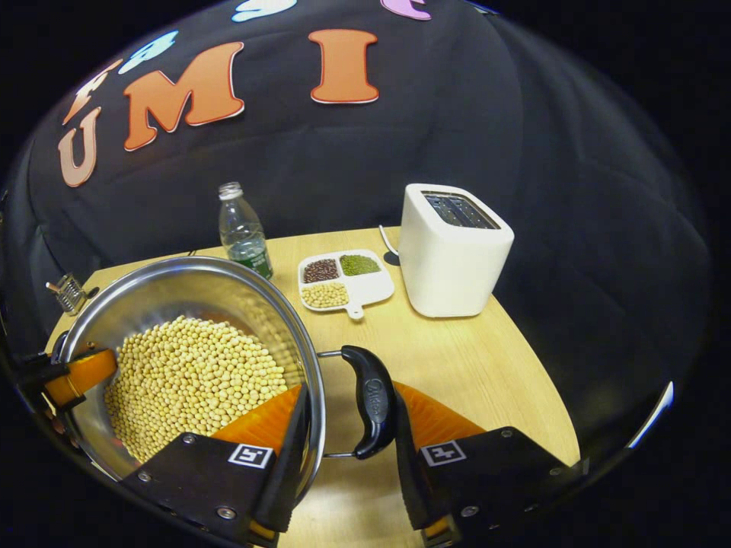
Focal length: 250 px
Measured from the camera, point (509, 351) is 30.0 cm away.
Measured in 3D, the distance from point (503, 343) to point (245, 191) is 66.2 cm.
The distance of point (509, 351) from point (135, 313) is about 48.3 cm.
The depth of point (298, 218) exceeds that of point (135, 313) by 45.4 cm.
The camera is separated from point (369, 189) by 61.8 cm.
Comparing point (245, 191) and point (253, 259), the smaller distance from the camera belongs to point (253, 259).
